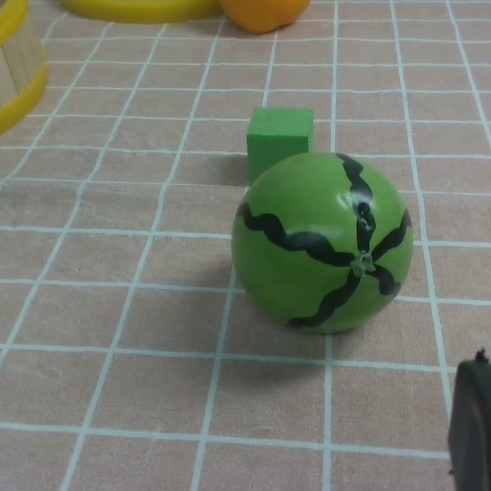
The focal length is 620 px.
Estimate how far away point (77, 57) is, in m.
0.51
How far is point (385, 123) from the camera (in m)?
0.42
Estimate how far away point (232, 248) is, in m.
0.27
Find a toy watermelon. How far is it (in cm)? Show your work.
Location: (322, 224)
Opposite edges: (239, 207), (405, 276)
Size in the image = sqrt((405 - 239)^2 + (276 - 207)^2) = 180 px
Actual size ≈ 7.4 cm
Depth = focal length * actual size / size in the image = 620 * 7.4 / 180 = 25.5 cm
